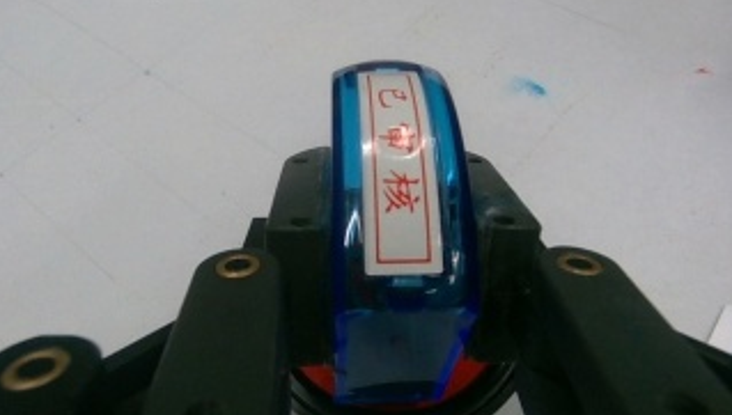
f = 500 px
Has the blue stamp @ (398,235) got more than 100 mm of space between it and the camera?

no

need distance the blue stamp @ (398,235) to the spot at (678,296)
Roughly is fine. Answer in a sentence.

The distance is about 92 mm.

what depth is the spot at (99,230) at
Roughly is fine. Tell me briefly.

Estimated at 147 mm.

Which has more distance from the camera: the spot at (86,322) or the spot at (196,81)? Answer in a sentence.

My answer is the spot at (196,81).

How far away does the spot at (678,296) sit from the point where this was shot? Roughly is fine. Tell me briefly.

Close to 129 mm.

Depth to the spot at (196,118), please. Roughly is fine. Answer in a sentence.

The spot at (196,118) sits about 171 mm away.

